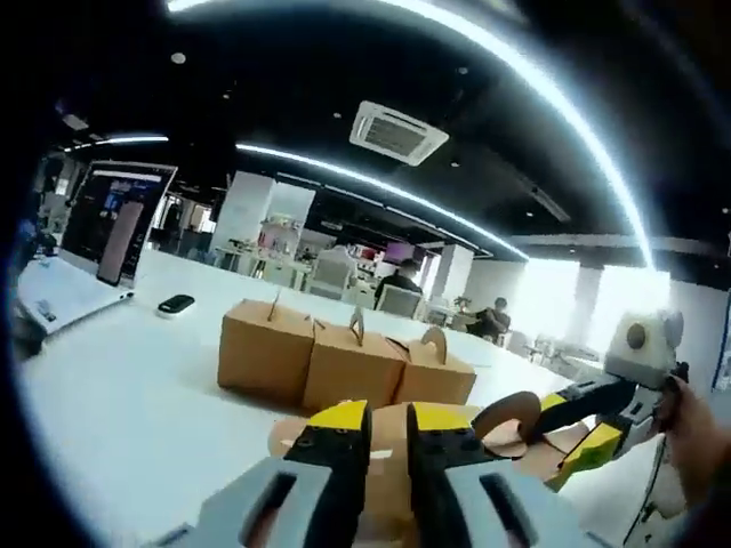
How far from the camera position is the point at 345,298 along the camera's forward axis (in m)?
2.916

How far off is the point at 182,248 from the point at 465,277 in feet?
21.169

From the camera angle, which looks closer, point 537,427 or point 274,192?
point 537,427

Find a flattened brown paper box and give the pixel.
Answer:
[395,452]

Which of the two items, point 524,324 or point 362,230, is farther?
point 362,230

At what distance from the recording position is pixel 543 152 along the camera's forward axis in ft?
5.780

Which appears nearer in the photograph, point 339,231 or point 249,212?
point 249,212

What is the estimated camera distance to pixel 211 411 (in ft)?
0.517

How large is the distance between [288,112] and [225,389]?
3.161 meters

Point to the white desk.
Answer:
[125, 401]

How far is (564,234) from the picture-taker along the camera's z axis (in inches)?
119.86

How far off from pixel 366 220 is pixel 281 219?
222.3 cm

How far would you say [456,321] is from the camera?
12.921 feet

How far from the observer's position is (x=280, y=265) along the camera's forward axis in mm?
2912

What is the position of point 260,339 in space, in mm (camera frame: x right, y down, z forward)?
(-118, 44, 207)

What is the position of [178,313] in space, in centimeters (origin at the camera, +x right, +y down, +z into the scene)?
(-36.6, 3.5, 31.2)

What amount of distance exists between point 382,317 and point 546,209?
327.7 centimetres

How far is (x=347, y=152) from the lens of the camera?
295.9 cm

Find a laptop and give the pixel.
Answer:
[97, 246]

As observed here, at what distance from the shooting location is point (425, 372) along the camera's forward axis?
245 mm
